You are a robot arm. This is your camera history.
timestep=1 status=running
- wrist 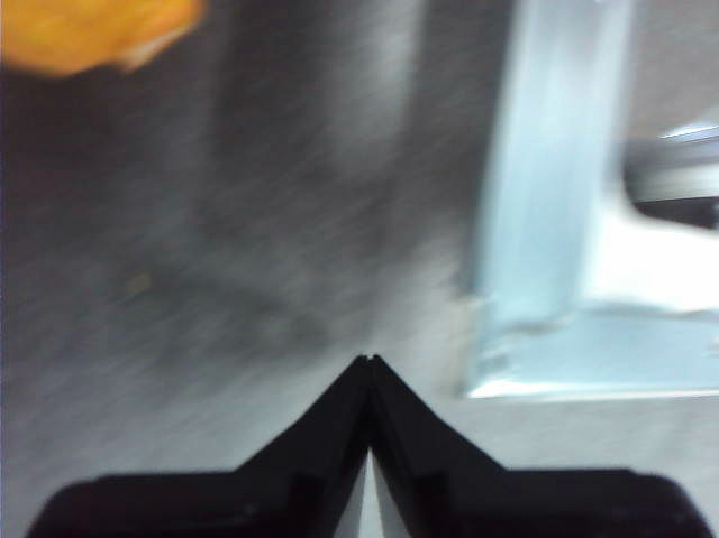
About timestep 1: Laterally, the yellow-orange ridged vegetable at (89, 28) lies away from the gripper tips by 45 millimeters left.
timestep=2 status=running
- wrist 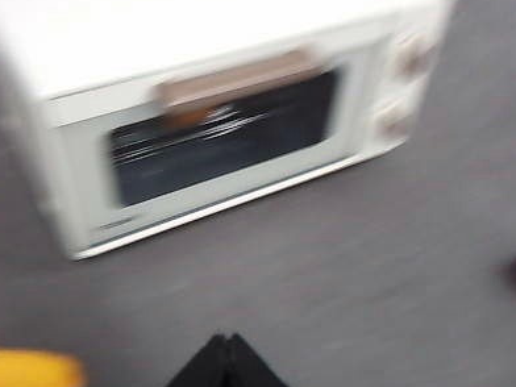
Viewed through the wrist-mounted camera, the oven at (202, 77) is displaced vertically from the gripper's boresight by 27 millimeters up.
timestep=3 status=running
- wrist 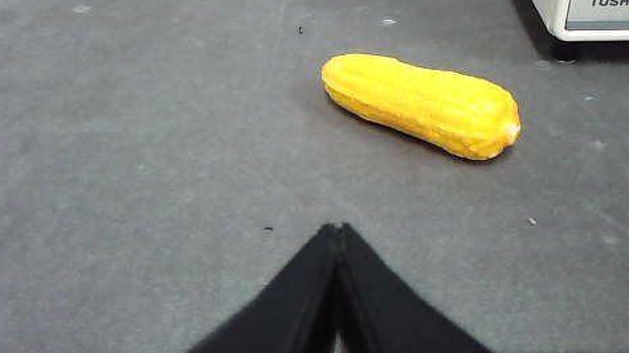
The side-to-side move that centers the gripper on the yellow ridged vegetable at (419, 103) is 47 millimeters right.
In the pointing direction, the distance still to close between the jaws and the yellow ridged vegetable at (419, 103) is 222 millimeters.
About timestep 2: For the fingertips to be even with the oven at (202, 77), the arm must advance 334 millimeters.
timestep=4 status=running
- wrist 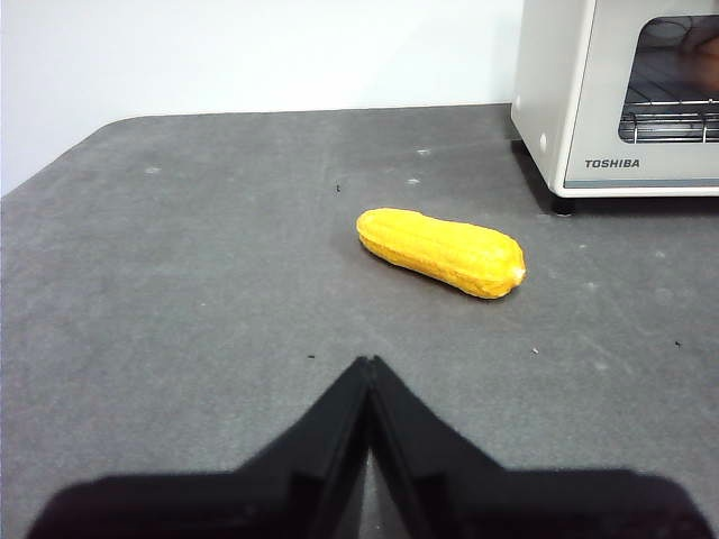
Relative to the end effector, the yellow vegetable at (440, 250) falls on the right.
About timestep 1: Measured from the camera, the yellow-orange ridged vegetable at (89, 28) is 81 millimeters away.
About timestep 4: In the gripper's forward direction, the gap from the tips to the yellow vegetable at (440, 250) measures 221 millimeters.
